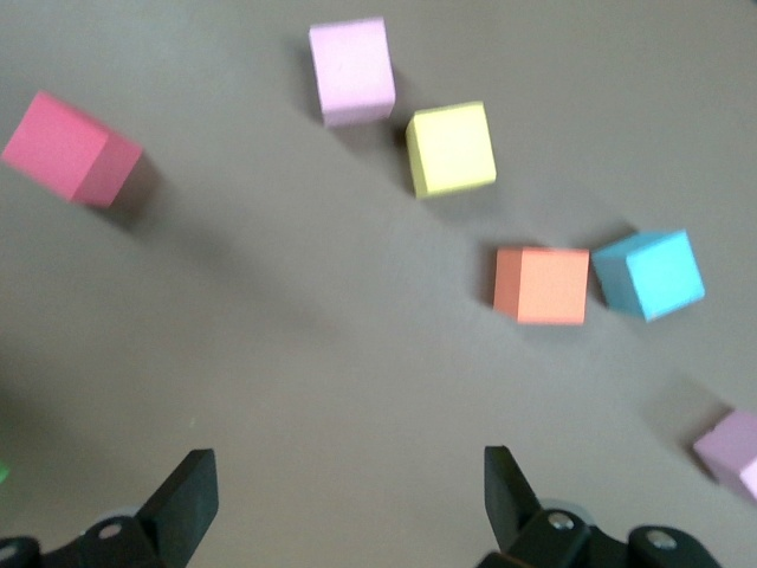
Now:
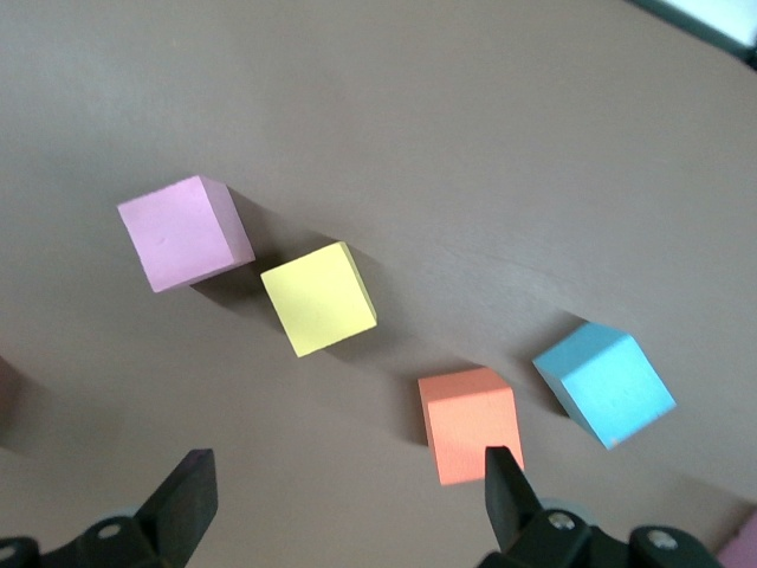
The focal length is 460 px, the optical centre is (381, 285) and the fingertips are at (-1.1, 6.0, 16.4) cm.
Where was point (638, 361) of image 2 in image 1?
[685, 254]
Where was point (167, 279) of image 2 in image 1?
[336, 100]
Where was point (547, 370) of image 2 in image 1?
[605, 257]
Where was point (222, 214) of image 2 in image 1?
[390, 58]
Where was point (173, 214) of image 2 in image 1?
[353, 46]
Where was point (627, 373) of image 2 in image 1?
[675, 262]
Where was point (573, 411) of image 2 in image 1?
[621, 292]
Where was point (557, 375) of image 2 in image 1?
[621, 256]
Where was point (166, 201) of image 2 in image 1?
[350, 34]
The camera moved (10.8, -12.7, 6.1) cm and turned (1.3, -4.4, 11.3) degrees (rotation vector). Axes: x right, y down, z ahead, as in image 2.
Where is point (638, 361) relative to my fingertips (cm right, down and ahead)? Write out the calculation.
Same point in image 1: (685, 254)
Lens distortion: small
Without the rotation = (685, 254) rotated by (-1.3, 4.4, -11.3) degrees = (726, 197)
Shift in y = 197 - 361 = -164 px
Pixels from centre = 197 - 285 = -88 px
Depth = (focal length * move down - pixels from centre * move ahead) / shift = (460 * (-12.7) - (-88) * 6.1) / (-164) = (-5842 - (-536.8)) / (-164) = -5305.2 / (-164) = 32.3 cm
Right of the camera ≈ 18.3 cm
Down from the camera ≈ 5.4 cm
Offset = (right, down, depth) - fingertips = (18.3, 5.4, 32.3) - (-1.1, 6.0, 16.4) = (19.4, -0.6, 15.9) cm
Between the fingers? no
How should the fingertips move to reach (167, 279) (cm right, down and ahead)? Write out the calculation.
Same point in image 1: (336, 100)
Lens distortion: small
Without the rotation = (336, 100) rotated by (-1.3, 4.4, -11.3) degrees = (338, 122)
Shift in x = 338 - 167 = 171 px
Pixels from centre = 338 - 381 = -43 px
Depth = (focal length * move right - pixels from centre * move ahead) / shift = (460 * 10.8 - (-43) * 6.1) / 171 = (4968 - (-262.3)) / 171 = 5230.3 / 171 = 30.6 cm
Right of the camera = (x - centre x) * depth / focal length = (167 - 381) * 30.6 / 460 = -14.2 cm
Down from the camera = (y - centre y) * depth / focal length = (279 - 285) * 30.6 / 460 = -0.4 cm
Offset = (right, down, depth) - fingertips = (-14.2, -0.4, 30.6) - (-1.1, 6.0, 16.4) = (-13.1, -6.4, 14.2) cm
Between the fingers? no
